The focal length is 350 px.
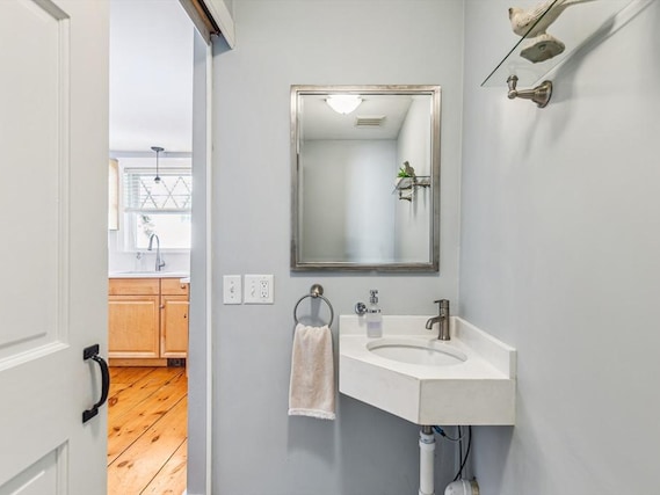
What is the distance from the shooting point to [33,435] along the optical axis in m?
0.65

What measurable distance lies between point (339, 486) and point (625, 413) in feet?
4.36

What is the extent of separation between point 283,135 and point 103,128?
0.86 meters

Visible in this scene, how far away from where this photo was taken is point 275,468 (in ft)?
5.25

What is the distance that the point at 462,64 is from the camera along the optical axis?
156cm

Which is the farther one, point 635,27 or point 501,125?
point 501,125

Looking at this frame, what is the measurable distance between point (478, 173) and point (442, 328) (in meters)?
0.68

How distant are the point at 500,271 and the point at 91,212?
4.02ft

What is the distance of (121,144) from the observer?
3781mm

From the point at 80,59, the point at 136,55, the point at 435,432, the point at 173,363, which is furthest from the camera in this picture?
the point at 173,363

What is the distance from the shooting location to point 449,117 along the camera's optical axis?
5.20 feet

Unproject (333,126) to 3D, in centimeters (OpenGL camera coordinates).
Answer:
(2, 56, -161)

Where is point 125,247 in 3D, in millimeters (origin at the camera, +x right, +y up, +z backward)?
(-2316, 0, -4025)

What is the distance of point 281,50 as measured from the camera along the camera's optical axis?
159cm

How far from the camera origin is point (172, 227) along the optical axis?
403 cm

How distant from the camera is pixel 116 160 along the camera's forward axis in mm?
3989

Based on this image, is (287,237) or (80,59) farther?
(287,237)

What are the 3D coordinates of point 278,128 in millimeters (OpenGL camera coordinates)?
(-232, 549, -1599)

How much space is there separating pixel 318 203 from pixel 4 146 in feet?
3.71

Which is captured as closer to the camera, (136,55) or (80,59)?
(80,59)

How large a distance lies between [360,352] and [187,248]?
10.7 ft

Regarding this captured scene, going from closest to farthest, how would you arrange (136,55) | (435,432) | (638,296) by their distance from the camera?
(638,296)
(435,432)
(136,55)

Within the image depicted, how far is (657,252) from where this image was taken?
0.60 metres
